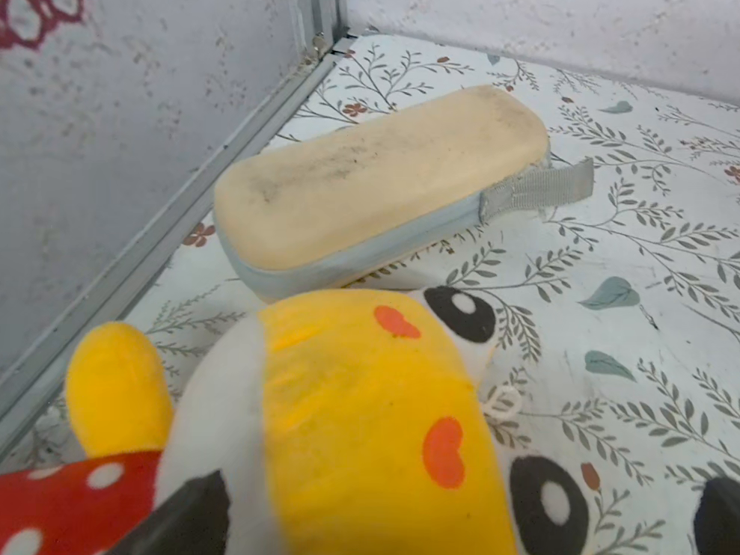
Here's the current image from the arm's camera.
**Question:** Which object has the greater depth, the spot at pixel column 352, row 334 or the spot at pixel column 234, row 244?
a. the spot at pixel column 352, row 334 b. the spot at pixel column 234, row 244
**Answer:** b

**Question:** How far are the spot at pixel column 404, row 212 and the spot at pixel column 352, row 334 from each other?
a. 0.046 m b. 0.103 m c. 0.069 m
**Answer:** b

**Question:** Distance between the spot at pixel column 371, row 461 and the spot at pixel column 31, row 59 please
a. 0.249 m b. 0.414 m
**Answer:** a

